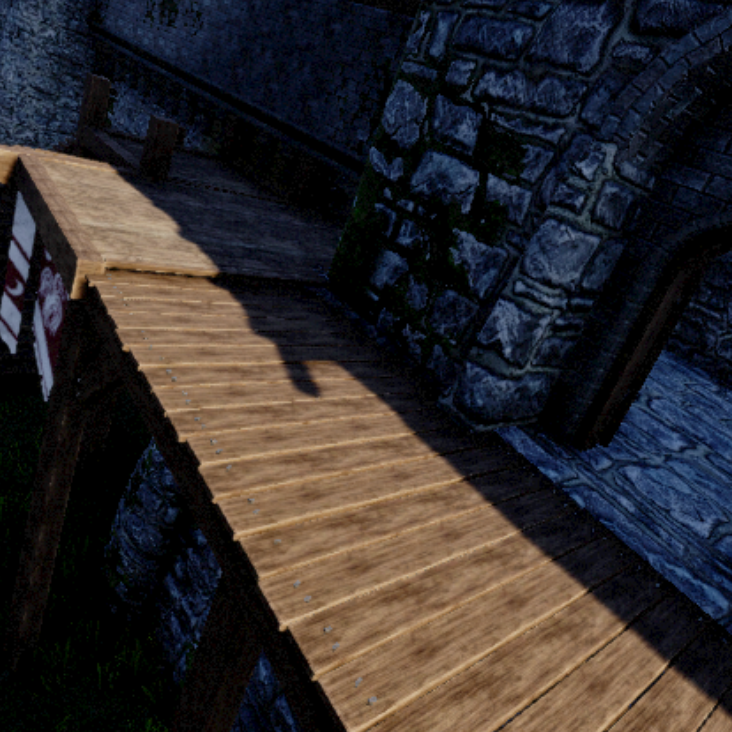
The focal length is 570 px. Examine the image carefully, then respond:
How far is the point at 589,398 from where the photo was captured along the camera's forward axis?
5.63 meters

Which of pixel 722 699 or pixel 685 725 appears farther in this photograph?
pixel 722 699

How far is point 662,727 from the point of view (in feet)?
10.7

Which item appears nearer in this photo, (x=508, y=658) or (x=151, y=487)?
(x=508, y=658)

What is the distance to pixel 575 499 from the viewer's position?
5.01 metres

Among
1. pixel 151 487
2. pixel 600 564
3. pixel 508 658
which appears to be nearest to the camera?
pixel 508 658

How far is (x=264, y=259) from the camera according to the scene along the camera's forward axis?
7.86m

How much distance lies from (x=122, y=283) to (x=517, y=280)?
398 cm

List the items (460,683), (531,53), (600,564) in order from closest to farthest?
(460,683), (600,564), (531,53)

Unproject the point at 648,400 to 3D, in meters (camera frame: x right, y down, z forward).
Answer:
(4.25, 0.50, 8.19)

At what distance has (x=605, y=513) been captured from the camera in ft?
16.3

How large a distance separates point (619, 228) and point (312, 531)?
384cm

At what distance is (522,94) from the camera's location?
17.2 ft

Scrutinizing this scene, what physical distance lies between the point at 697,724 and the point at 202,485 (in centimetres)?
335

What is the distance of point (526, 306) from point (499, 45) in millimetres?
2780

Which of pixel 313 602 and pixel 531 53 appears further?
pixel 531 53

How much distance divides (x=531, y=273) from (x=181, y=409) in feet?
10.4

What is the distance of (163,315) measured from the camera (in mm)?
5678

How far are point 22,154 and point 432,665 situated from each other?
8547mm

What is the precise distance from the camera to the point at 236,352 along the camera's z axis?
216 inches

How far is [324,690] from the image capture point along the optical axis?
2.88 metres

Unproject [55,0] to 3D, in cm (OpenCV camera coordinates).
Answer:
(-979, -1167, 1809)

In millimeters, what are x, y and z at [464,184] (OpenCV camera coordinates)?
(1066, -1965, 5865)
